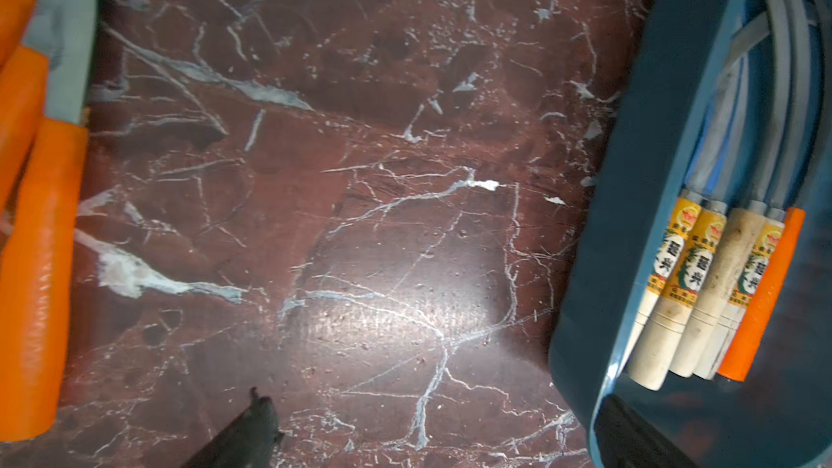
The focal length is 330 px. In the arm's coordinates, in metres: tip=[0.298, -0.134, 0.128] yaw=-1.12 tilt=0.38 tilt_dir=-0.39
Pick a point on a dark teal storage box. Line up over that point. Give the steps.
Dark teal storage box: pixel (756, 430)
Spot straight below the gripper: (384, 271)
Gap right in the image: about 0.287 m
Gap up in the image: about -0.140 m
Image right, in the arm's axes = (cos(yaw), sin(yaw)) = (cos(-1.12), sin(-1.12)) = (0.436, -0.900)
Image up, in the arm's axes = (-sin(yaw), cos(yaw)) = (0.900, 0.436)
Move = gap right * image right + gap up * image up = 0.287 * (0.436, -0.900) + (-0.140) * (0.900, 0.436) = (-0.001, -0.319) m
Goal = tip + move = (0.298, -0.134) + (-0.001, -0.319) = (0.297, -0.453) m
Length of the move = sqrt((-0.001)^2 + (-0.319)^2) = 0.319 m
Lined up before moving (within 0.02 m)? 0.319 >= 0.02, so no
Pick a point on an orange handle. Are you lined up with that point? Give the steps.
Orange handle: pixel (737, 364)
Spot straight below the gripper: (384, 271)
Gap right in the image: about 0.289 m
Gap up in the image: about -0.098 m
Image right, in the arm's axes = (cos(yaw), sin(yaw)) = (cos(-1.12), sin(-1.12)) = (0.436, -0.900)
Image up, in the arm's axes = (-sin(yaw), cos(yaw)) = (0.900, 0.436)
Move = gap right * image right + gap up * image up = 0.289 * (0.436, -0.900) + (-0.098) * (0.900, 0.436) = (0.038, -0.303) m
Goal = tip + move = (0.298, -0.134) + (0.038, -0.303) = (0.336, -0.437) m
Length of the move = sqrt(0.038^2 + (-0.303)^2) = 0.305 m
Lined up (within 0.02 m)? 0.305 >= 0.02, so no
